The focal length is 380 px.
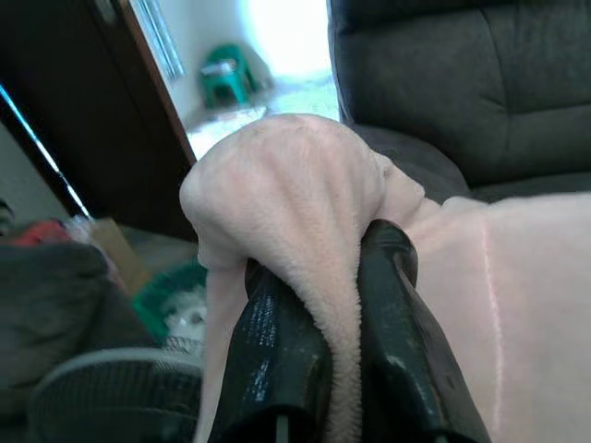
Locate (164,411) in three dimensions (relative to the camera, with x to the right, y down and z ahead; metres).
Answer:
(-0.174, 0.254, 0.482)

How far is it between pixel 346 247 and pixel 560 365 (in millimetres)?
65

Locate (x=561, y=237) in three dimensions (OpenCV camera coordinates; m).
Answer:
(0.076, 0.006, 0.106)

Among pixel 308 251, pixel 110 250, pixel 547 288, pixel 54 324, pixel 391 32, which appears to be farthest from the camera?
pixel 110 250

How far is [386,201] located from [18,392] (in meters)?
0.622

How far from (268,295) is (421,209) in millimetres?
76

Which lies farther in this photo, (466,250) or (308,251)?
(466,250)

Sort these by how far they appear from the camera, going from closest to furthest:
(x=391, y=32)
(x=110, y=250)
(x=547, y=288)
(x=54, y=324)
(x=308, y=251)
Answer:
(x=308, y=251) < (x=547, y=288) < (x=54, y=324) < (x=391, y=32) < (x=110, y=250)

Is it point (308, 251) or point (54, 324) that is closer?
point (308, 251)

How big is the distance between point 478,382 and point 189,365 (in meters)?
0.372

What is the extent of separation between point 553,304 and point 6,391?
650mm

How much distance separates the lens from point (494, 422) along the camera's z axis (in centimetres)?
8.2

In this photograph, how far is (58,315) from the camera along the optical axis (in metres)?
0.564

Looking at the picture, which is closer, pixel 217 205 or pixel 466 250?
pixel 217 205

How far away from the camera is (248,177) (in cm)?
7.0

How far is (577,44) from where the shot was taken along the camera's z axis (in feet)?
2.102

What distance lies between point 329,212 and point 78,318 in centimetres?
65.3

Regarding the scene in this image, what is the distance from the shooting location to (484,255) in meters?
0.109

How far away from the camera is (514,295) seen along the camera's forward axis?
9.9 cm

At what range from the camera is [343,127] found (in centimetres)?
8.5

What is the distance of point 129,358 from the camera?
39.7 centimetres

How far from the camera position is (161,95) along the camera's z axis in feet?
3.610

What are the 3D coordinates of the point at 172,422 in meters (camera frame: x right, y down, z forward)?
(-0.164, 0.268, 0.482)
